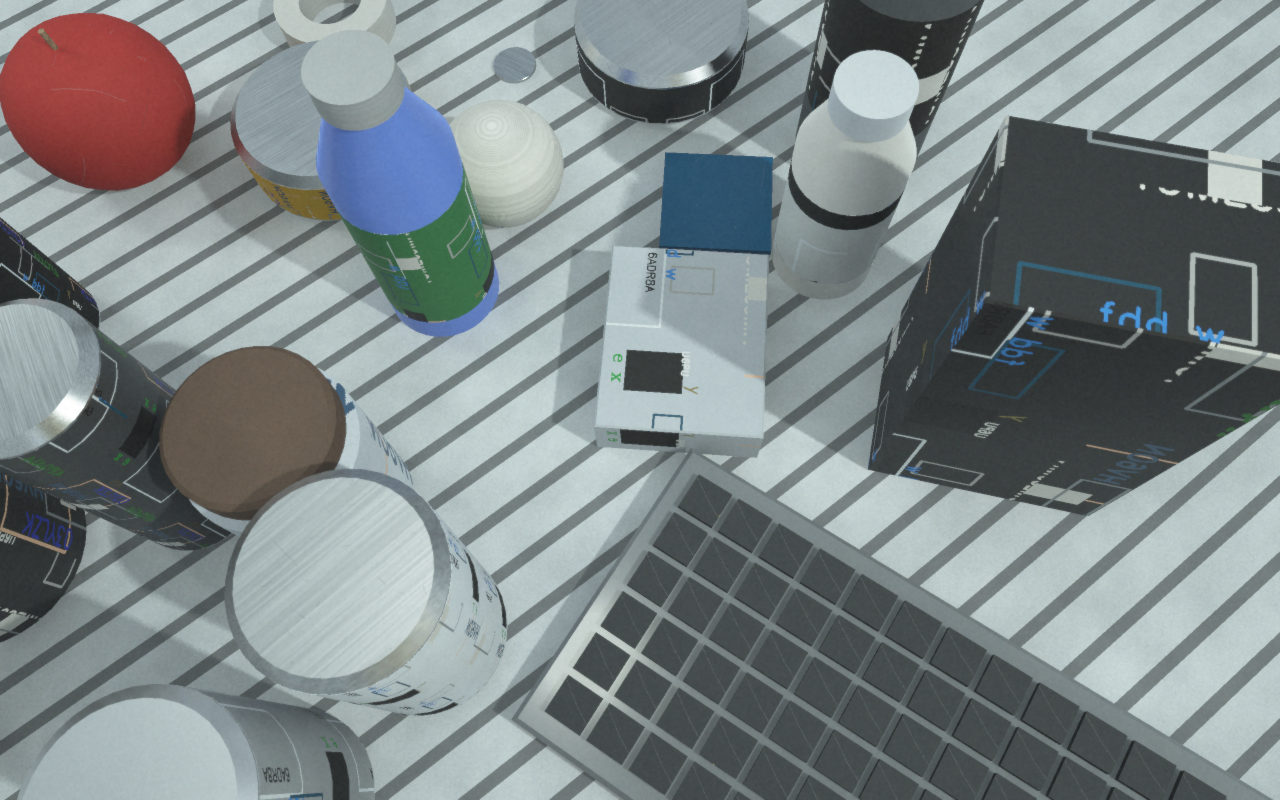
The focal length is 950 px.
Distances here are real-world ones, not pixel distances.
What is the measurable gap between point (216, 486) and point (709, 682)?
190 mm

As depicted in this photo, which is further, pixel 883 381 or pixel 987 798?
pixel 883 381

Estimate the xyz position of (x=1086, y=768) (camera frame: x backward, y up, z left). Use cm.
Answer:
(-35.2, -13.6, -16.5)

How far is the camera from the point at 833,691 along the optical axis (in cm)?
36.1

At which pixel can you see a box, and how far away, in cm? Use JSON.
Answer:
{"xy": [684, 352], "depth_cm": 40.1}

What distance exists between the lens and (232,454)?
30.6 centimetres

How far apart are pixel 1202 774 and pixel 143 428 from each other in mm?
395

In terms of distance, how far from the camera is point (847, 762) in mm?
352

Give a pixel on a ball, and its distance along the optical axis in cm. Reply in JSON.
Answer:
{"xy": [508, 161], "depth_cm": 40.9}

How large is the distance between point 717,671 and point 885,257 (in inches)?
8.20

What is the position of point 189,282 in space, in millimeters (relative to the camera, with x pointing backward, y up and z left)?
(-448, 55, 212)

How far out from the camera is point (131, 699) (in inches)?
10.34

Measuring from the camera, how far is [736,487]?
393 millimetres

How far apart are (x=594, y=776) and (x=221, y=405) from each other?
18.9 cm

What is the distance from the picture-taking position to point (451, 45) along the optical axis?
1.629 ft

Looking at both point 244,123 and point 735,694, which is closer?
point 735,694

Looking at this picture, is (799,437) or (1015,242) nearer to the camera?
(1015,242)

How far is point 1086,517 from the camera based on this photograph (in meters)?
0.401

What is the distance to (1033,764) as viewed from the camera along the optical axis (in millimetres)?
350
